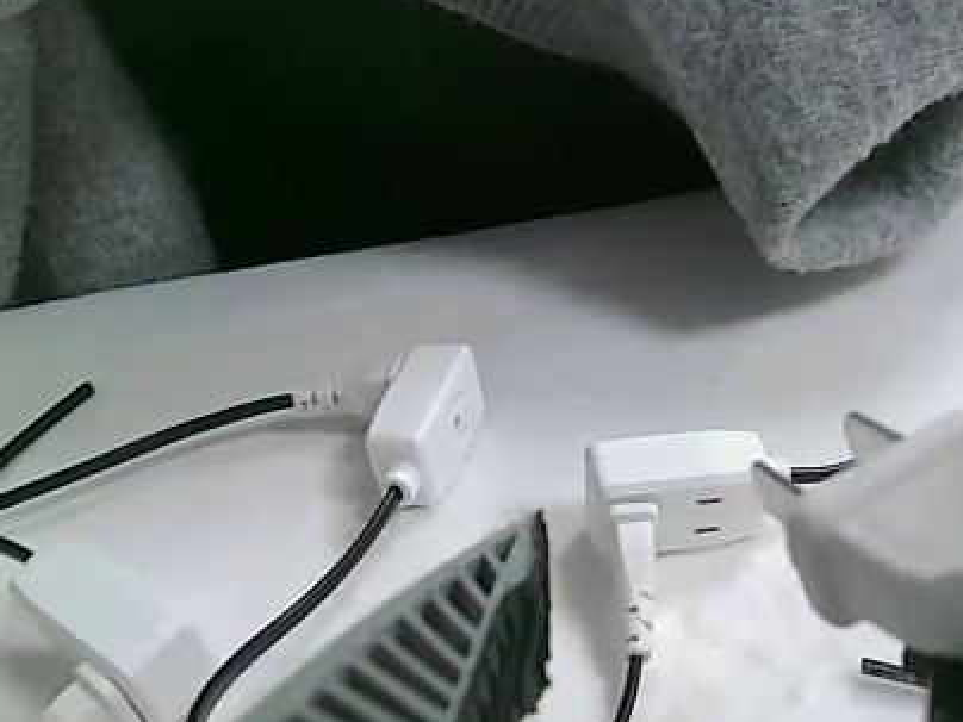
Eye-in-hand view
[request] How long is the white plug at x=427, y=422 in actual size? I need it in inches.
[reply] 1.6 inches
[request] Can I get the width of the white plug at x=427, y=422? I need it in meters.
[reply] 0.027 meters
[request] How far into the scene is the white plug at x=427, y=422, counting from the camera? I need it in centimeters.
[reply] 27.3 centimeters
